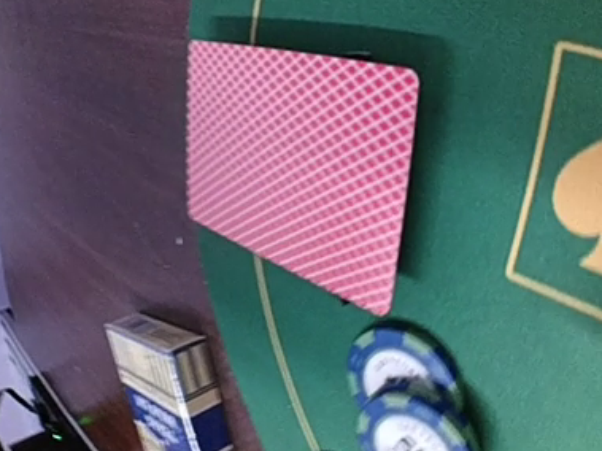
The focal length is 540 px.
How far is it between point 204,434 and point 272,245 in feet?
0.40

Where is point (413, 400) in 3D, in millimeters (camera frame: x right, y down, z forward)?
(30, 48, 139)

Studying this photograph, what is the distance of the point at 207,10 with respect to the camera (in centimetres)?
17.5

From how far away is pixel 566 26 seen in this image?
96 mm

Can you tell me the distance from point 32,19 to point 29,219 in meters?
0.16

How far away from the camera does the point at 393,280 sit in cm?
13.4

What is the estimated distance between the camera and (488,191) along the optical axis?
0.12 metres

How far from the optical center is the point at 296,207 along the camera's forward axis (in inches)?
5.95

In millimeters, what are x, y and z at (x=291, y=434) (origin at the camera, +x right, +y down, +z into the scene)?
(-4, 82, 202)

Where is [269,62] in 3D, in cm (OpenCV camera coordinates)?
(-0.9, -4.5, 14.5)

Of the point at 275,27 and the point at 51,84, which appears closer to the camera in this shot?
the point at 275,27

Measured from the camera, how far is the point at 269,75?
0.478ft

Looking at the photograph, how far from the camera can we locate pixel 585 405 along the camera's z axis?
4.44 inches

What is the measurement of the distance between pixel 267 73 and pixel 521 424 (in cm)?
11.8

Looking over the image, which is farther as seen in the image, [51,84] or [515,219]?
[51,84]

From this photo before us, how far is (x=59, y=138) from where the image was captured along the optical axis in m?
0.31

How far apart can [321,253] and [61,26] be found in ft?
0.74

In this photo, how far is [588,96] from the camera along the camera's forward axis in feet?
0.32

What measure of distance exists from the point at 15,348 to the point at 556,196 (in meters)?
0.66

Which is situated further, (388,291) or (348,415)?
(348,415)

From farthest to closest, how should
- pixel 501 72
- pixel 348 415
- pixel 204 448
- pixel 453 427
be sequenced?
pixel 204 448 > pixel 348 415 > pixel 453 427 > pixel 501 72

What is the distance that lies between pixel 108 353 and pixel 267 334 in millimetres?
186

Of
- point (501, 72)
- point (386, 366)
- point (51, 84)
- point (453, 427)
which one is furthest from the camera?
point (51, 84)
